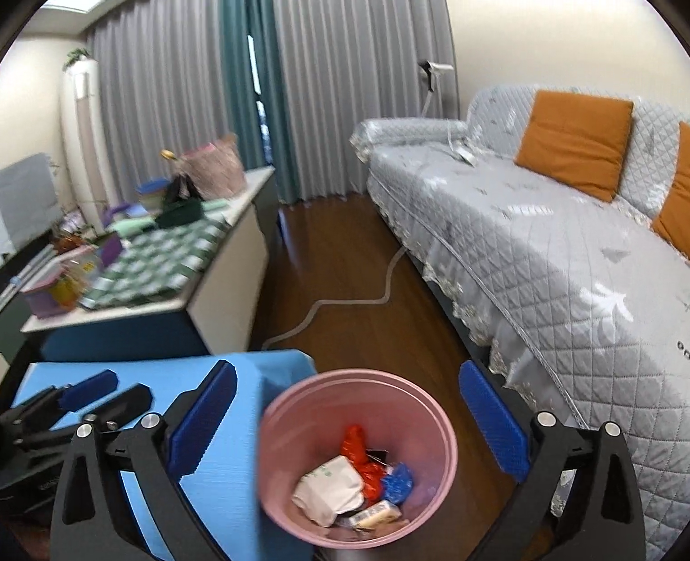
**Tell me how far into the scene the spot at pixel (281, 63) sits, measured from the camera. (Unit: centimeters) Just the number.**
149.1

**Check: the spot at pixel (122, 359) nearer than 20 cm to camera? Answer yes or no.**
No.

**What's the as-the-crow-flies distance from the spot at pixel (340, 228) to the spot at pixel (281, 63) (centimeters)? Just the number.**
133.5

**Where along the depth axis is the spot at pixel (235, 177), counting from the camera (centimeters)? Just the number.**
80.3

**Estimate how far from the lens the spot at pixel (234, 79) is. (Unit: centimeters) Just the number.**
149.7

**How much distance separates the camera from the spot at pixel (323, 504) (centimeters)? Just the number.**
33.8

